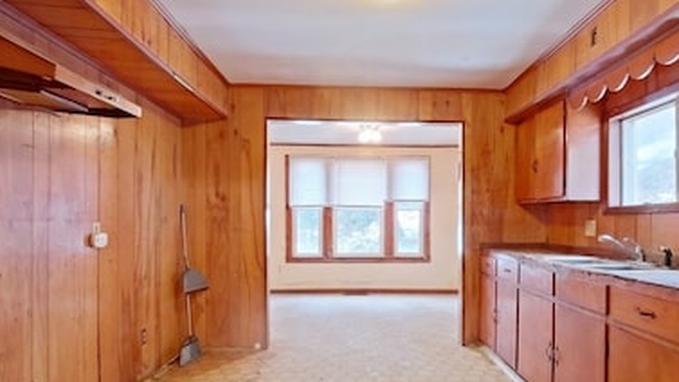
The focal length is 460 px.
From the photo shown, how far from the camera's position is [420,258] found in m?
6.75

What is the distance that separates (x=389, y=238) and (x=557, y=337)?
4.33 metres

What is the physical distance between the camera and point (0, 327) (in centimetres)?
195

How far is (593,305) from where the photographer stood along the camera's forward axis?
7.13 feet

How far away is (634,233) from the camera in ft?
9.07

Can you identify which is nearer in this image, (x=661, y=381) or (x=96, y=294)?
(x=661, y=381)

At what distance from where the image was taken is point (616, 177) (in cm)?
307

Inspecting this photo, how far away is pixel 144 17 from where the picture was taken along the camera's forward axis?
2418mm

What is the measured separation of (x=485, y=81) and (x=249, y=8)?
210cm

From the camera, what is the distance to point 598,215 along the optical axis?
125 inches

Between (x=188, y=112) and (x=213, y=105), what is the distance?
33 centimetres

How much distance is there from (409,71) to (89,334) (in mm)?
2784

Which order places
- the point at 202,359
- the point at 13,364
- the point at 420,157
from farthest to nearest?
the point at 420,157, the point at 202,359, the point at 13,364

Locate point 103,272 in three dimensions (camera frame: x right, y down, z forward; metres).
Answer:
(-1.37, 0.49, 2.73)

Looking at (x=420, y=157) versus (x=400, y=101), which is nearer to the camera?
(x=400, y=101)

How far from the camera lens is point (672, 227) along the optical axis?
2427 millimetres

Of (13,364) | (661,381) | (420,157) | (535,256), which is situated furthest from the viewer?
(420,157)

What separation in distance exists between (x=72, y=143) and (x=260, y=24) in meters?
1.22

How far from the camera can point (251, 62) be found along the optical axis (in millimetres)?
3474

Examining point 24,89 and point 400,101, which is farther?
point 400,101

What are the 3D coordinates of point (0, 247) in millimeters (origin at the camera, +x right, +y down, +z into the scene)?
(-1406, 244, 1974)

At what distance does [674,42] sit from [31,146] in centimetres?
297

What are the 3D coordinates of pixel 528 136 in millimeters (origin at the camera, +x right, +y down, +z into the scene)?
(1595, -452, 3793)
